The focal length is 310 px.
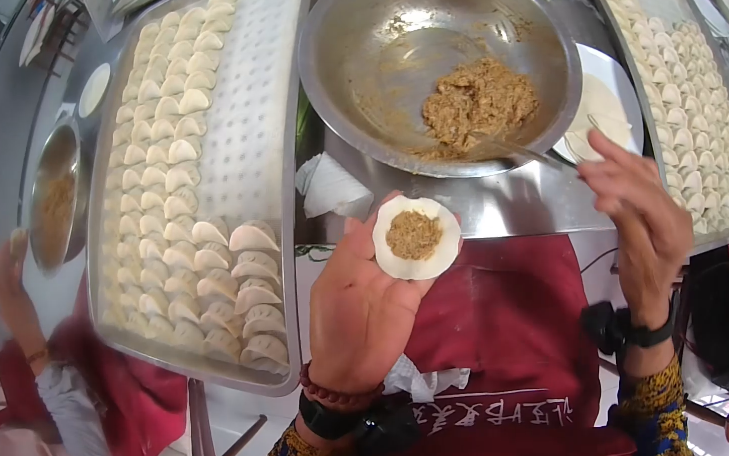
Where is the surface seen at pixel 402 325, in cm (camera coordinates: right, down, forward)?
(2.8, 7.4, 22.6)

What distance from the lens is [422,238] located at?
0.249m

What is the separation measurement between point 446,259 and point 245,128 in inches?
11.14

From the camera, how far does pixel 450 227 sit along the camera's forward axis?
247mm

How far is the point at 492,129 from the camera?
30.9 cm

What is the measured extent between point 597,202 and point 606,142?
0.171ft

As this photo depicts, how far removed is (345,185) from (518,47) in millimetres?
273

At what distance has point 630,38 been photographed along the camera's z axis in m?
0.279

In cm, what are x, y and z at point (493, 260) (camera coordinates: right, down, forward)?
(18.3, 4.8, 41.3)

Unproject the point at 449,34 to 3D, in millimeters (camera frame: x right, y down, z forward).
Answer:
(106, -248, 331)

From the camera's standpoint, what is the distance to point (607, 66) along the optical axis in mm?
287

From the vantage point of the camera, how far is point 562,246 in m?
0.396

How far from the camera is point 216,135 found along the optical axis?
35.8cm

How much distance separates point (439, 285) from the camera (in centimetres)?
39.7

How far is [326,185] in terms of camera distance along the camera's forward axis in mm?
313

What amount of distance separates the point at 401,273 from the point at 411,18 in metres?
0.321

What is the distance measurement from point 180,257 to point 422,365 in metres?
0.308
